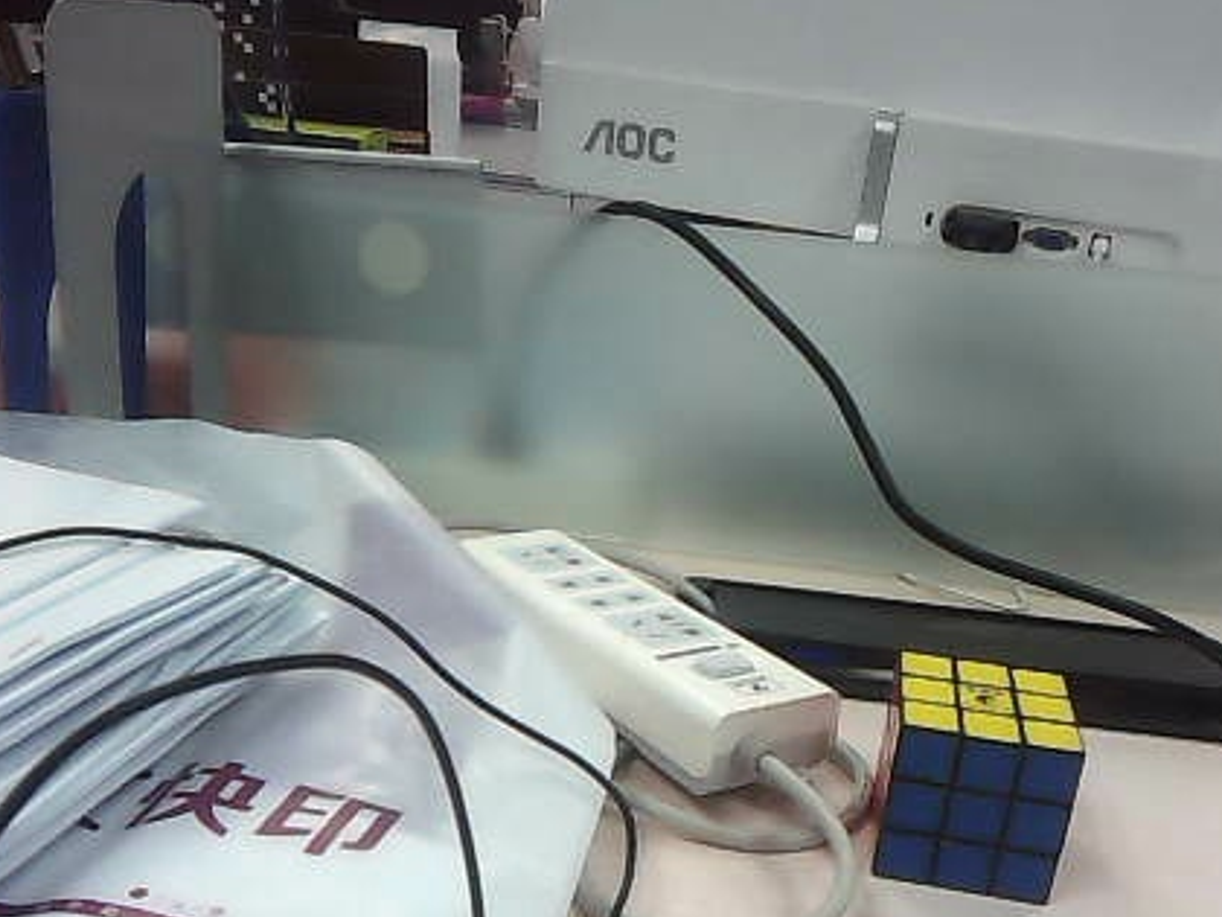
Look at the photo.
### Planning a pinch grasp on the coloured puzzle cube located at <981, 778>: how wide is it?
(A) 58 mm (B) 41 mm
(A) 58 mm

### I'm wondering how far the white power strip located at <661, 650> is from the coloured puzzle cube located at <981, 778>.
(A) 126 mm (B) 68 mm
(A) 126 mm

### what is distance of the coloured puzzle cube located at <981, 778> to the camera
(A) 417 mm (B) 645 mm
(A) 417 mm

